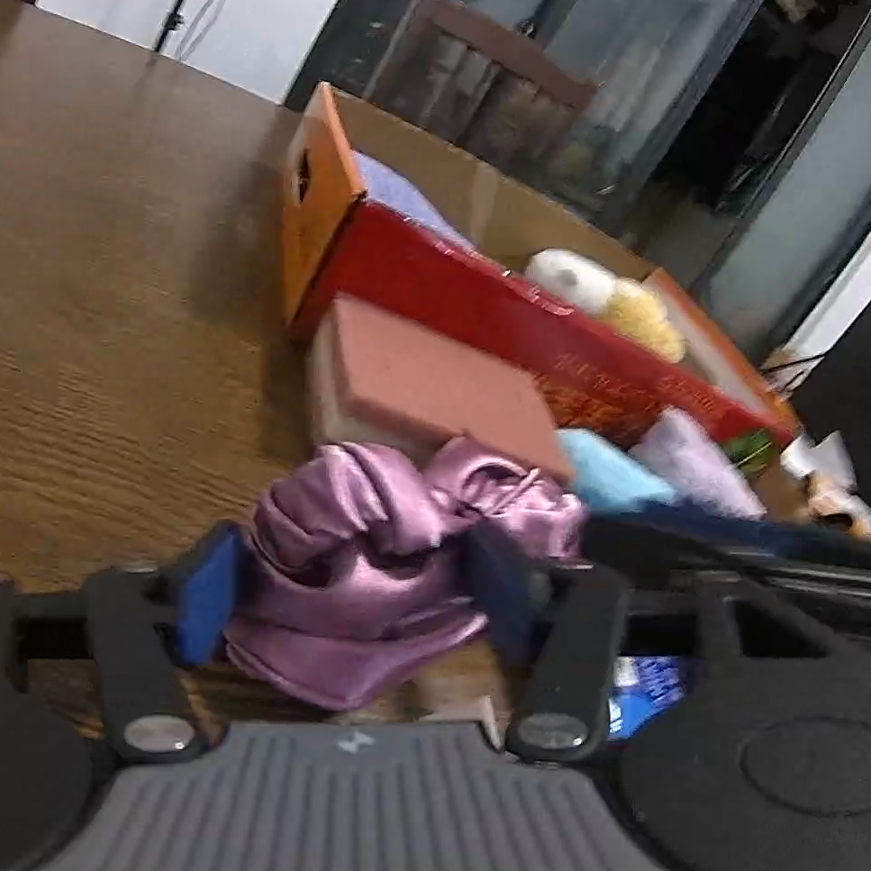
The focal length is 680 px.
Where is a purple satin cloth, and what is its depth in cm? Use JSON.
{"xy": [353, 594], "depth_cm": 13.0}
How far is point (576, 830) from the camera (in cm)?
4.6
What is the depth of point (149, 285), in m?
0.262
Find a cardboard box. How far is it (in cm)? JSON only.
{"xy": [343, 240], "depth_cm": 25.6}
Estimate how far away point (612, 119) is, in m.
2.069
